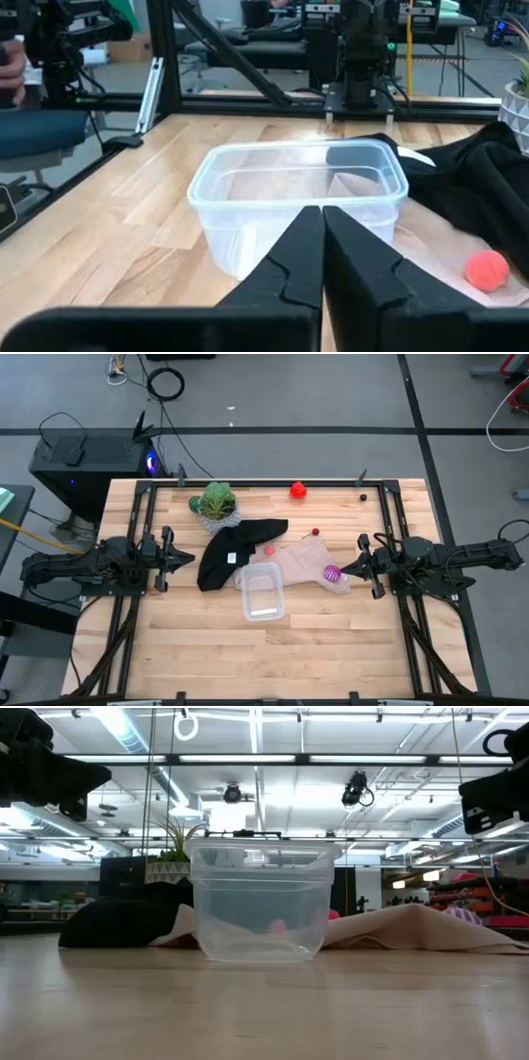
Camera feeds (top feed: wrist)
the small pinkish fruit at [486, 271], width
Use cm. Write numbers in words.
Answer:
Three centimetres
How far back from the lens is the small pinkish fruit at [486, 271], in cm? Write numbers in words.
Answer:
Thirty-three centimetres
